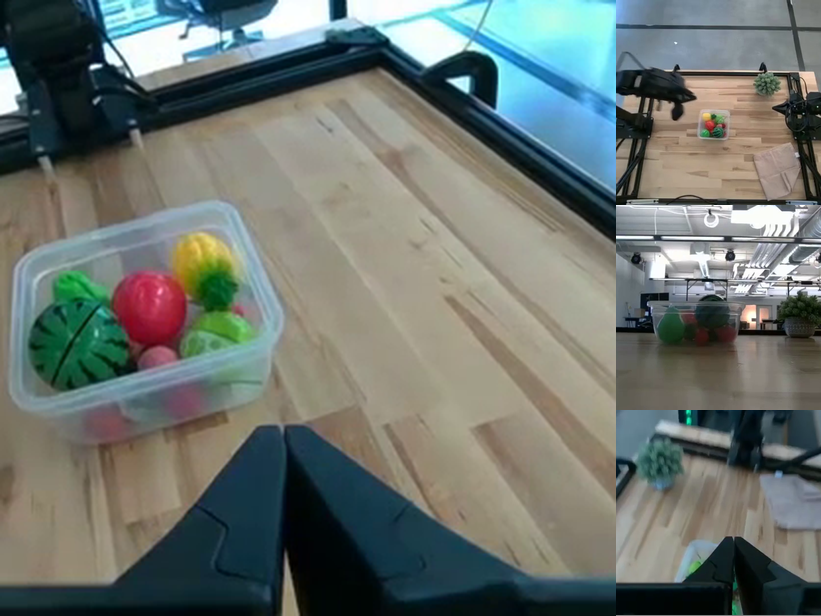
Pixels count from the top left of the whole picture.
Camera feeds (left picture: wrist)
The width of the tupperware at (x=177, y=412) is 6.8 in.
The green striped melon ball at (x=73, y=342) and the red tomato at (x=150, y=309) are 2.7 in apart.
